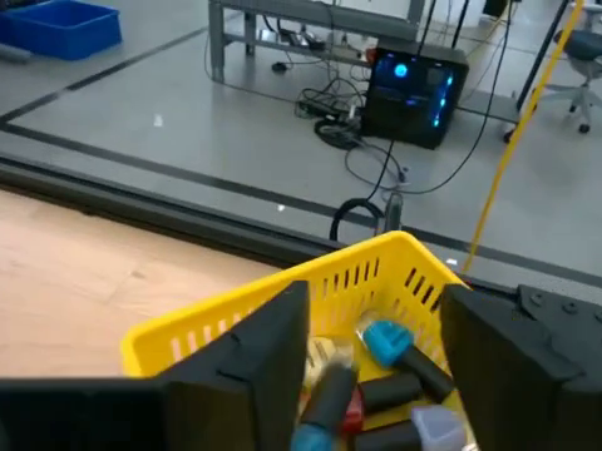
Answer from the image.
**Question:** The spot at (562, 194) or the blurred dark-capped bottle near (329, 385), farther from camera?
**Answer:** the spot at (562, 194)

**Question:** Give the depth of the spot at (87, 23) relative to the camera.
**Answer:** 2.71 m

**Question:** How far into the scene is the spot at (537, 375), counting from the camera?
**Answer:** 0.06 m

